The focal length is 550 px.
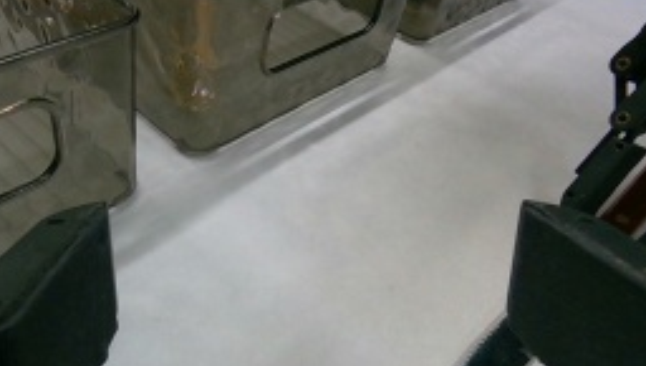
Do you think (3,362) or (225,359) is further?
(225,359)

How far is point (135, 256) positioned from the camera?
19.1cm

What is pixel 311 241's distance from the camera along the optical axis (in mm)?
215

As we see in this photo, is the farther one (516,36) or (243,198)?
(516,36)

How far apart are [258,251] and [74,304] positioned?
5.05 inches

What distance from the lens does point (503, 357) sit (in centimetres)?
19.4

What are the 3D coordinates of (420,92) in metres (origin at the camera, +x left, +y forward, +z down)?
(-0.053, 0.314, -0.051)

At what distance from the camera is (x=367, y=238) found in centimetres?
22.2

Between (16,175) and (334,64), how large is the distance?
0.516 feet

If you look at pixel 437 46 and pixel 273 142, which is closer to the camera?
pixel 273 142

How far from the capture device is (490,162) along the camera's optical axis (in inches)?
10.94

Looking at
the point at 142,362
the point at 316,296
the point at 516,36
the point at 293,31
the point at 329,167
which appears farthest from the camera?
the point at 516,36

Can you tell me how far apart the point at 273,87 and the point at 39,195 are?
0.113 m

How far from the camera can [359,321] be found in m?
0.191

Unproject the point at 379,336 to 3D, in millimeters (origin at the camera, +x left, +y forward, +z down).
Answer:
(-19, 189, 53)

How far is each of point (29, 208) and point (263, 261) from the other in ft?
0.271

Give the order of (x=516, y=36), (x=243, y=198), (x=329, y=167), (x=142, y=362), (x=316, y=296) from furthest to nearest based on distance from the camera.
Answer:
(x=516, y=36) → (x=329, y=167) → (x=243, y=198) → (x=316, y=296) → (x=142, y=362)

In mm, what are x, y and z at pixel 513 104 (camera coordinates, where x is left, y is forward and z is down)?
(-108, 325, -44)

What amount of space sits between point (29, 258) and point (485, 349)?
0.163 metres

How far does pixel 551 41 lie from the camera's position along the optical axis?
1.315 ft

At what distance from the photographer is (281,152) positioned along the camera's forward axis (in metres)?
0.250

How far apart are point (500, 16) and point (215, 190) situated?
0.286 meters

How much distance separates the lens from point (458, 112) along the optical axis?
0.307m
